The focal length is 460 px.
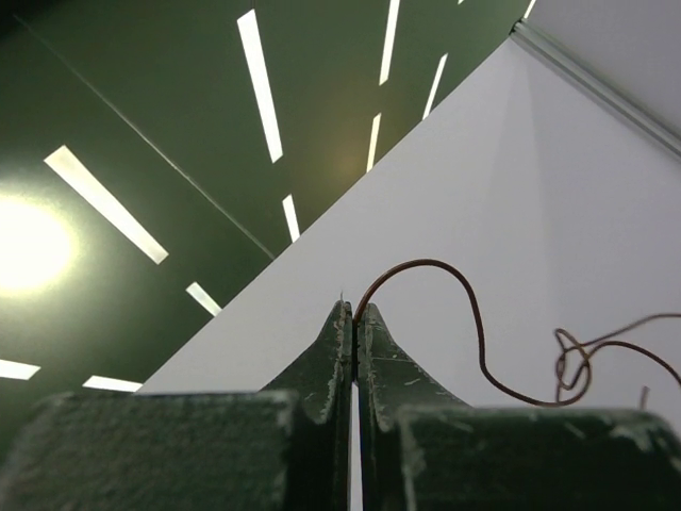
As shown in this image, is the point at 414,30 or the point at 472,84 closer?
the point at 472,84

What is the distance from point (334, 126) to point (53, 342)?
729mm

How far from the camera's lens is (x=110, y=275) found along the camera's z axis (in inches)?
35.89

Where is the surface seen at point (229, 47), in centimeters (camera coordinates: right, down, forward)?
(-26.1, -48.9, 108.6)

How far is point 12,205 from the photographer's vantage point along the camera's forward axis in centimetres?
92.4

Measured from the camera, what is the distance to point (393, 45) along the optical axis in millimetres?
1174

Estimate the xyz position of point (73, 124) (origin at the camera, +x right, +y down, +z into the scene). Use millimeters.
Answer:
(-564, -278, 986)

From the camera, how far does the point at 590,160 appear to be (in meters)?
0.83

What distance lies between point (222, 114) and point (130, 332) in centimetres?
50.3

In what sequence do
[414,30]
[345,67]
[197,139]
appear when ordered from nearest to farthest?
[197,139] < [345,67] < [414,30]

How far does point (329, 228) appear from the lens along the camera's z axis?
0.79 metres

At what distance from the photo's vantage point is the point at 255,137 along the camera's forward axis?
1027 mm

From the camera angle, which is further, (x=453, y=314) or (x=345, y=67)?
(x=345, y=67)

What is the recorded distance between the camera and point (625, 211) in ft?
2.62

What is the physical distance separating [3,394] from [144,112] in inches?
24.43

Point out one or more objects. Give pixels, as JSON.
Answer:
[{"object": "brown cable", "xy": [479, 330]}]

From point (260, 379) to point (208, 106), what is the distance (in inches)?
25.25

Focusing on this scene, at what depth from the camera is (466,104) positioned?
0.87 meters
